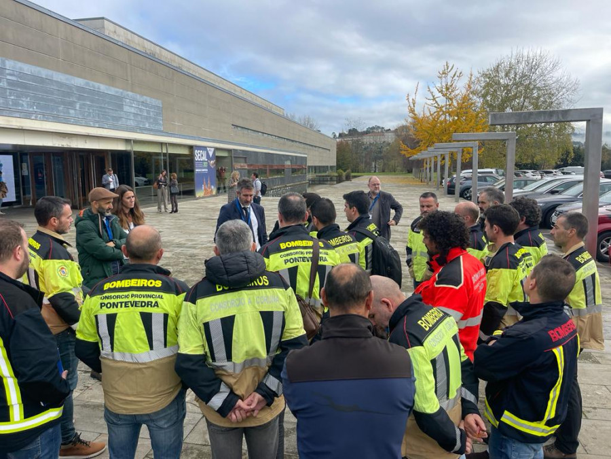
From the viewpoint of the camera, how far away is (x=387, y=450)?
64.7 inches

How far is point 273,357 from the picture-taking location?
242cm

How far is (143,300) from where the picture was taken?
7.63 feet

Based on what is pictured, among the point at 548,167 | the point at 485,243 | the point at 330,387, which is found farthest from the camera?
the point at 548,167

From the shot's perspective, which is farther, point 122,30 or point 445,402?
point 122,30

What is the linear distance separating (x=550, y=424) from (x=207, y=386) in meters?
1.85

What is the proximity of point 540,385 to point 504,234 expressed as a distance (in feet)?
5.30

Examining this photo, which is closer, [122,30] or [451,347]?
[451,347]

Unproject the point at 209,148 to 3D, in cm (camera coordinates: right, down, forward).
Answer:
(-627, -527, 2791)

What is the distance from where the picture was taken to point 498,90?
1280 inches

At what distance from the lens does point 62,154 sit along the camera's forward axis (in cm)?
1889

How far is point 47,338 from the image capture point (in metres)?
2.13

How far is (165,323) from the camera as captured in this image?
2.36m

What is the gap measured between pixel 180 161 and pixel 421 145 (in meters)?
19.2

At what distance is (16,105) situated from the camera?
46.8 ft

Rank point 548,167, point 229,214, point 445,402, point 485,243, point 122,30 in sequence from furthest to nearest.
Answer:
point 548,167 > point 122,30 > point 229,214 > point 485,243 > point 445,402

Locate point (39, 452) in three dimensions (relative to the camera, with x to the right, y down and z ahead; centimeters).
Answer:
(-139, 116, 222)

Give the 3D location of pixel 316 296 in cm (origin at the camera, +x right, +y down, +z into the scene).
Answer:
(9, 53, 336)

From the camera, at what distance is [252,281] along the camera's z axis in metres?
2.32

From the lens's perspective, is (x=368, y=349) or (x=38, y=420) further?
(x=38, y=420)

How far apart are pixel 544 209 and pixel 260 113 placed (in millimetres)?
31543

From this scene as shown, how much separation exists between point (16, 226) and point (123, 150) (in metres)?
18.9

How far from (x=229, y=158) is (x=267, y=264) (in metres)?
29.7
